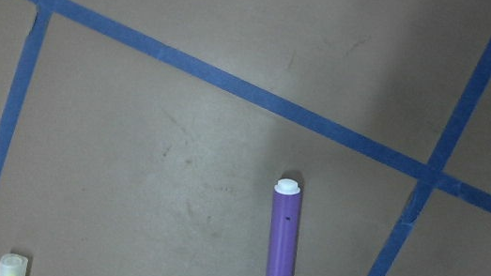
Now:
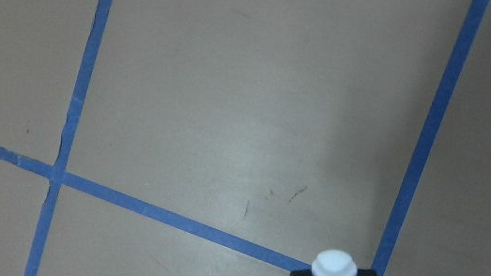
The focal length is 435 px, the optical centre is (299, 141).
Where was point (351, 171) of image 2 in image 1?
[429, 19]
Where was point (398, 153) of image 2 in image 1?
[490, 0]
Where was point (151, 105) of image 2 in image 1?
out of view
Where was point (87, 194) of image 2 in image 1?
[87, 28]
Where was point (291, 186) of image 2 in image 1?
[351, 34]
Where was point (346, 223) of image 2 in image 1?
[414, 86]
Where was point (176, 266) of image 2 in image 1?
[197, 127]
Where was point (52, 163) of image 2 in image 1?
out of view
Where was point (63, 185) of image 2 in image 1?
[55, 13]
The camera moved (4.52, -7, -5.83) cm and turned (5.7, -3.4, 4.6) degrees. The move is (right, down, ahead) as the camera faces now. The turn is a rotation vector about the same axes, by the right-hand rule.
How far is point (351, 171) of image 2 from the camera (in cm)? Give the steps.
Same point in image 1: (429, 19)
Lens distortion: small
With the camera's turn undone = (429, 19) rotated by (-5.7, 3.4, -4.6) degrees = (446, 52)
Parallax in y = 52 - 171 = -119 px
Pixels from centre = 52 - 141 = -89 px
Depth = (focal length * move down - pixels from centre * move ahead) / parallax = (435 * (-7) - (-89) * (-5.83)) / (-119) = (-3045 - 518.87) / (-119) = -3563.87 / (-119) = 29.9 cm
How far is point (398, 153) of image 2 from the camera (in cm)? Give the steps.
Same point in image 1: (490, 0)
Lens distortion: small
With the camera's turn undone = (490, 0) rotated by (-5.7, 3.4, -4.6) degrees = (505, 28)
Parallax in y = 28 - 153 = -125 px
Pixels from centre = 28 - 141 = -113 px
Depth = (focal length * move down - pixels from centre * move ahead) / parallax = (435 * (-7) - (-113) * (-5.83)) / (-125) = (-3045 - 658.79) / (-125) = -3703.79 / (-125) = 29.6 cm
